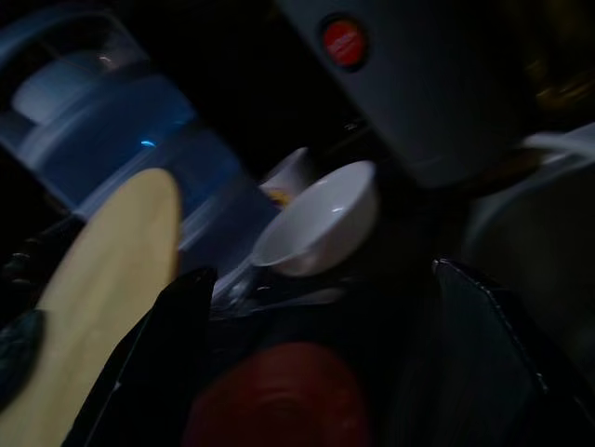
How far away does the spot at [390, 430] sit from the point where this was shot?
8.1 inches

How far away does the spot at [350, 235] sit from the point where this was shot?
13.7 inches

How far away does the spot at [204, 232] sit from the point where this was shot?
21.1 inches

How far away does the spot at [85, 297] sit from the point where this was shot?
9.0 inches

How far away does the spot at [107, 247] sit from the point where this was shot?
9.3 inches

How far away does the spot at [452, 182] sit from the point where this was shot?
13.9 inches

